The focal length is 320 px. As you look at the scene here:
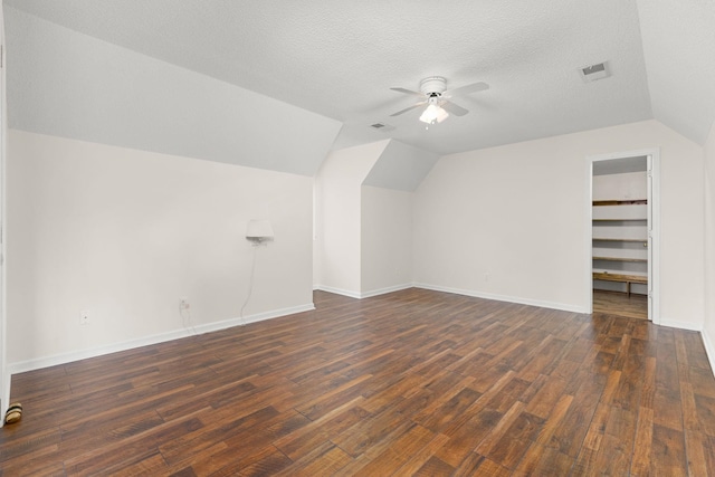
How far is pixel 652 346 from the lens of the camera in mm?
3377

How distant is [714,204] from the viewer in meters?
2.94

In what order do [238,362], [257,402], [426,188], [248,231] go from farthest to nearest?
[426,188] → [248,231] → [238,362] → [257,402]

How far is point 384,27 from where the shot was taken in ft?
7.48

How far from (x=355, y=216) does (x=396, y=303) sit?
172 centimetres

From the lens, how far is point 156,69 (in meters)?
2.81

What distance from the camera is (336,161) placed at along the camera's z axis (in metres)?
6.18

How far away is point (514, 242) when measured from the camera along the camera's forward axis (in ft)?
17.9

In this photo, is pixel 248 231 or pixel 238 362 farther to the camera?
pixel 248 231

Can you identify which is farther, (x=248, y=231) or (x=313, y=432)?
(x=248, y=231)

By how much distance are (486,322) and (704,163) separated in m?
3.09

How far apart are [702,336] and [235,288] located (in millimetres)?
5514

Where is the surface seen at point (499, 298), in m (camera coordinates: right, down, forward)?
(2.49, 1.05, 5.61)

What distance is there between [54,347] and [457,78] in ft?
14.6

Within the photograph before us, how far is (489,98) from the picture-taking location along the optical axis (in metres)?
3.54

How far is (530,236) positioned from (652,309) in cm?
179

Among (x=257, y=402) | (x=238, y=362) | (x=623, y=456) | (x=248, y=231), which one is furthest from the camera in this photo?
(x=248, y=231)

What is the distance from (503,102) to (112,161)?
4.19 m

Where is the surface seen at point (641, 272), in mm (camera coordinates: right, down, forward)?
(5335, 629, 6027)

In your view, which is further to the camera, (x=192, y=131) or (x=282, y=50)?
(x=192, y=131)

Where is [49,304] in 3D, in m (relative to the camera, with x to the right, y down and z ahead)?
(-2.76, 0.59, 2.88)

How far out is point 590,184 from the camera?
4.70 meters

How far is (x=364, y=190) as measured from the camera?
19.3 ft
